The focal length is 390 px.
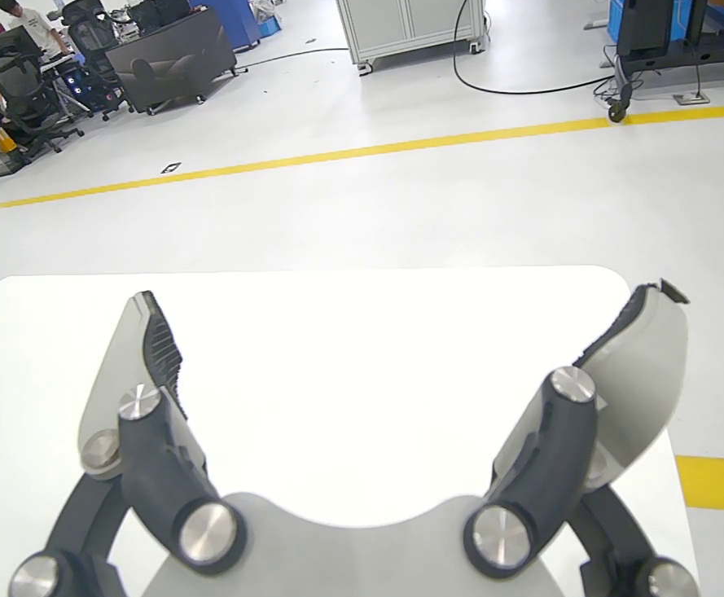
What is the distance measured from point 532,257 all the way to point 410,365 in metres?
1.013

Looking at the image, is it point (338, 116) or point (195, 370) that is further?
point (338, 116)

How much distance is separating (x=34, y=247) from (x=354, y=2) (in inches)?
100.30

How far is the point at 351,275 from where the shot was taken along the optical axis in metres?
0.481

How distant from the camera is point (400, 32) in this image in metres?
2.535

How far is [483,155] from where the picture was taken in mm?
1732

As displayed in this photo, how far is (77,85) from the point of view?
338.0 cm

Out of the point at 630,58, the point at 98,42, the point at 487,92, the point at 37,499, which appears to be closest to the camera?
the point at 37,499

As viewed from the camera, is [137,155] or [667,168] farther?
[137,155]

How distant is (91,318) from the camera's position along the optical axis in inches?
22.29

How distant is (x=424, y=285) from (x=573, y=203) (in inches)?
46.89

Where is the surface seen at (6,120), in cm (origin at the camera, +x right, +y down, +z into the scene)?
(-301.7, -149.4, 308.0)

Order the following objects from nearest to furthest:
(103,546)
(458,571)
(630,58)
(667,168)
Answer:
(458,571), (103,546), (667,168), (630,58)

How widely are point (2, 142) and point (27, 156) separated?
9.93 inches

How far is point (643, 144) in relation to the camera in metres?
1.454

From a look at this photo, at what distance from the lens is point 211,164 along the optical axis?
242.0cm

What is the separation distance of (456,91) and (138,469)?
8.765ft

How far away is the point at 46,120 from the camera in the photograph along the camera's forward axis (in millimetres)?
3225

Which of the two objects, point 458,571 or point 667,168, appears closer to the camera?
point 458,571

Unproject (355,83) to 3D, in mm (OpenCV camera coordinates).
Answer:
(-56, -1616, 2798)

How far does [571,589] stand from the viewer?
231mm

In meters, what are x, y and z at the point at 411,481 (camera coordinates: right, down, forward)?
(0.038, 0.142, 0.305)

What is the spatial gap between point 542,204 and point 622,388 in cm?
149.2
